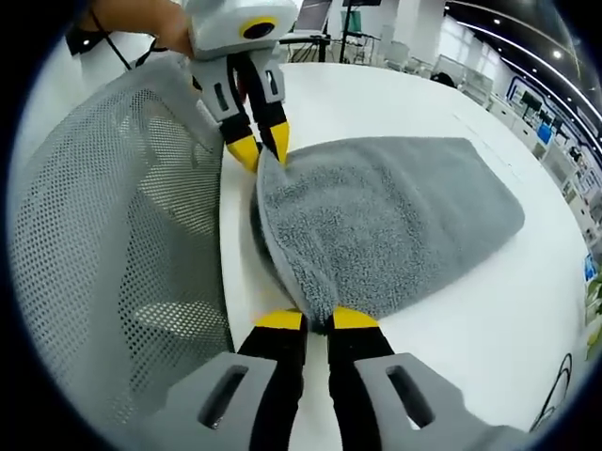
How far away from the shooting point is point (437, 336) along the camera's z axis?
0.112 metres

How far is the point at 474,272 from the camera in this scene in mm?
142

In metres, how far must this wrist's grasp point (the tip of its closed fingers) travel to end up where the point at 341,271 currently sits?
0.024

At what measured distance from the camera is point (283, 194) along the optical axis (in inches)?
6.65

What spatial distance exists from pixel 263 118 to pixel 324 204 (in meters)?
0.100

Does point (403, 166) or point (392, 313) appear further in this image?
point (403, 166)

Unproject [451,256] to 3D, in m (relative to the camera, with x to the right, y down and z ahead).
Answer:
(0.125, 0.033, 0.145)

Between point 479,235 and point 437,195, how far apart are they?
6.7 centimetres

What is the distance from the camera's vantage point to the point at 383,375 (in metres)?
0.047

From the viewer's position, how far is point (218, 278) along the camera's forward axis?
0.141 m

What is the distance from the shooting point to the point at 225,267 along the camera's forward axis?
143 millimetres

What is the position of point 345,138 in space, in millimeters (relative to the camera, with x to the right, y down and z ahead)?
(46, -109, 249)

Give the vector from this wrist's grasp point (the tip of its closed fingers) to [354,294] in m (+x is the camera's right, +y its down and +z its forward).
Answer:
(0.018, -0.004, 0.000)

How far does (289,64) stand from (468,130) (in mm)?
633

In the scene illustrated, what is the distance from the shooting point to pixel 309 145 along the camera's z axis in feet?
0.768

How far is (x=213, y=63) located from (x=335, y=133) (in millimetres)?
184

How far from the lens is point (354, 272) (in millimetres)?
137

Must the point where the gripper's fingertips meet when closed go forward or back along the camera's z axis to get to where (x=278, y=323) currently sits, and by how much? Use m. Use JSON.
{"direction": "back", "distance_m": 0.042}

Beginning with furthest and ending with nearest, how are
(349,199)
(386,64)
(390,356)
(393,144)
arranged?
(386,64), (393,144), (349,199), (390,356)

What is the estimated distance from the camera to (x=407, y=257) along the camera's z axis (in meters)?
0.143

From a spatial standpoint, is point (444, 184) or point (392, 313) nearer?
point (392, 313)

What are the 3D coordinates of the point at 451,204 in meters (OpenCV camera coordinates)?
(0.152, -0.017, 0.178)

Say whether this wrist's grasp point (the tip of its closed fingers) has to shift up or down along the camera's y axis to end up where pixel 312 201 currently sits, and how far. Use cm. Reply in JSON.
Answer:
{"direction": "up", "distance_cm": 7.1}

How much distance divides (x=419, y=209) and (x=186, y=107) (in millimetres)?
300

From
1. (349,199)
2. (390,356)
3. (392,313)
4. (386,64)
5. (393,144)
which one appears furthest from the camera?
(386,64)

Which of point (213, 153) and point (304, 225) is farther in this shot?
point (213, 153)

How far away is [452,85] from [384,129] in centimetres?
257.7
